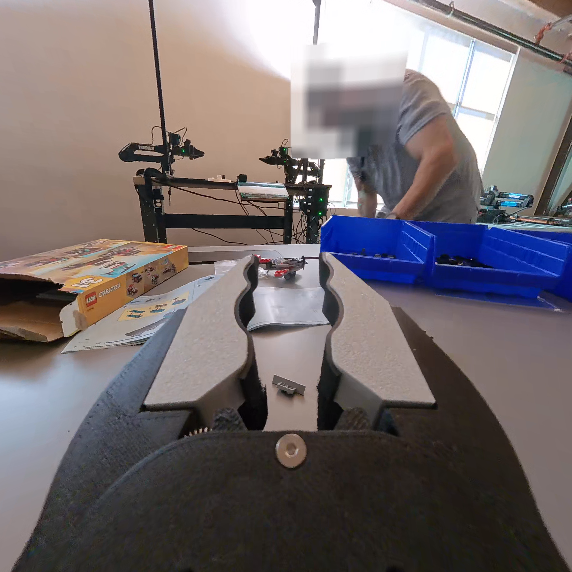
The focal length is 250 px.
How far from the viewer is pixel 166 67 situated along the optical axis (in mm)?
2088

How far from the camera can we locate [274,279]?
0.501 metres

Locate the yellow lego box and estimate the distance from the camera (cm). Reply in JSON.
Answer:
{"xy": [88, 280], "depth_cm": 32.7}

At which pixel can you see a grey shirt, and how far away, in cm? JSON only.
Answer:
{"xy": [460, 191], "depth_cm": 84.3}

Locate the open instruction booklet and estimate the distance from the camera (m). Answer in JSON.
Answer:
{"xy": [282, 306], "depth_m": 0.375}

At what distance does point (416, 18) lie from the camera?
2.655m

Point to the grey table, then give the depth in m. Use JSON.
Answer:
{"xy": [476, 354], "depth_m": 0.294}

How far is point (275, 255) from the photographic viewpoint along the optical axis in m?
0.672

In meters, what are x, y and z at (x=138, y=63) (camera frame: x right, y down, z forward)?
(-1.198, -1.817, 2.035)

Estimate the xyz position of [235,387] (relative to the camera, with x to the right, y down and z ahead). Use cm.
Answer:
(-1.4, 2.8, 7.0)

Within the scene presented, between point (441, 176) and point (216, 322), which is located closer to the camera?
point (216, 322)

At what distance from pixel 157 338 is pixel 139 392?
0.75 inches

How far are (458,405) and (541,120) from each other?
5.877 metres

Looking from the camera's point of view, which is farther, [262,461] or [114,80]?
[114,80]

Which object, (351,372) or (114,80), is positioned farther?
(114,80)

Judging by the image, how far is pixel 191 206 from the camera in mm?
2421

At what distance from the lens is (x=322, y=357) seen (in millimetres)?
278

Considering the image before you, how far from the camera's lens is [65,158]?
2095 millimetres

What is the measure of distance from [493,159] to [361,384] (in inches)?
202.44

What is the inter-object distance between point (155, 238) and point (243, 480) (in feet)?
5.976

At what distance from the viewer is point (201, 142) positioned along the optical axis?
234.0cm
